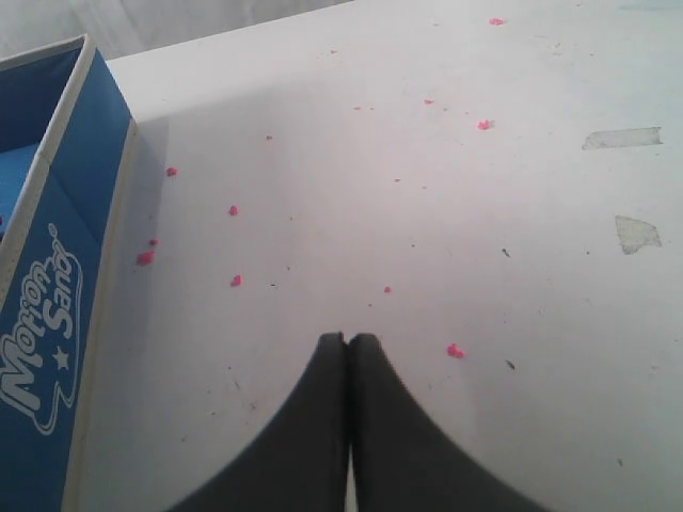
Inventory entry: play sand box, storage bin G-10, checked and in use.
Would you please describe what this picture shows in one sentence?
A dark gripper reaches over a white surface scattered with small pink bits and dark specks, with an open blue box printed with white lettering on the left.

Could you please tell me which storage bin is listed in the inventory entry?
Storage bin G-10

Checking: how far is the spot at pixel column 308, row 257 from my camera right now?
12.5in

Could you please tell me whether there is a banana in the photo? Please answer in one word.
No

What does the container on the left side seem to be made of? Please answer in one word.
Cardboard

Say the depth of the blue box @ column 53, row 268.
9.9in

